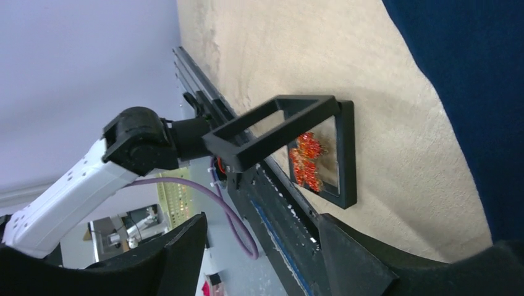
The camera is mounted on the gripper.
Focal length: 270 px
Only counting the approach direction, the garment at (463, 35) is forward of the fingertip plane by 0.6 inches.
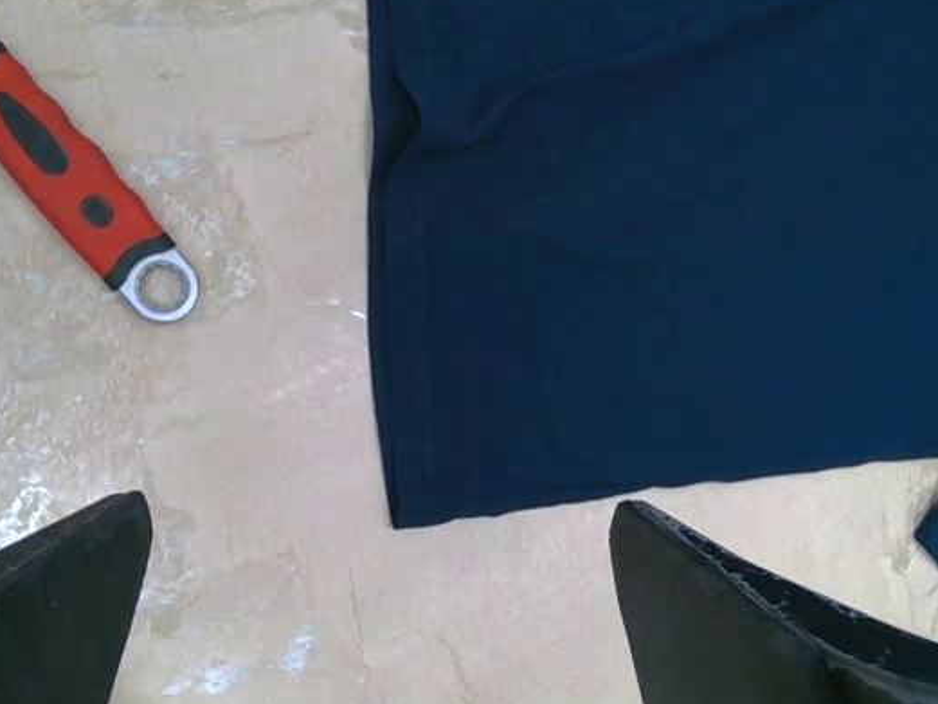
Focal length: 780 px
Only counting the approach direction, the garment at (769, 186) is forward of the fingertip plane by 11.4 inches.
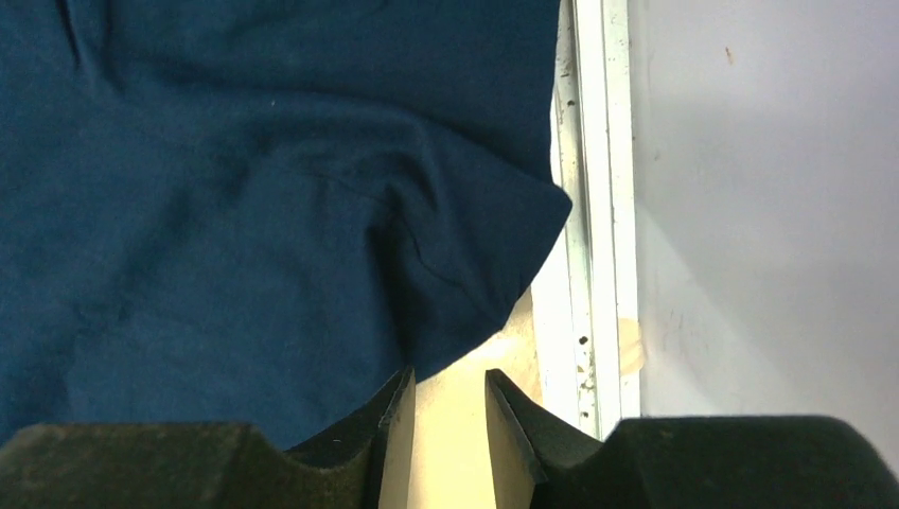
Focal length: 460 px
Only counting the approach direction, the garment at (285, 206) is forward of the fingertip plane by 1.9 inches.
